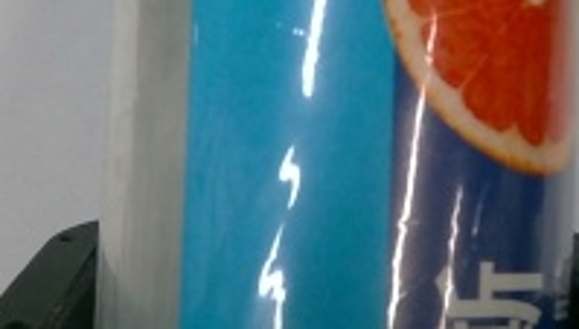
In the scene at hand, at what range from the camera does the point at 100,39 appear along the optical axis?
0.148 m

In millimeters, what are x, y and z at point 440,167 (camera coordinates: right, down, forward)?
(13, 0, 56)

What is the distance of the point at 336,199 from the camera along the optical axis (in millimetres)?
55

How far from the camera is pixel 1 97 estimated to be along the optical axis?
0.481 feet

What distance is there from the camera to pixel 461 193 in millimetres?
56

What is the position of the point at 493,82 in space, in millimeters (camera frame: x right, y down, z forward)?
(18, -7, 57)

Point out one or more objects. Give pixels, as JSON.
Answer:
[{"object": "can", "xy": [327, 237]}]

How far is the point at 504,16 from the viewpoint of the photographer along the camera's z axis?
5.7 centimetres

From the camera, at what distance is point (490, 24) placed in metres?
0.057

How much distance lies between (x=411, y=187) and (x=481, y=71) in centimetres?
1.2

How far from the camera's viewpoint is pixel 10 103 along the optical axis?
146 mm

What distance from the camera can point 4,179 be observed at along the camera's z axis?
14.2 centimetres
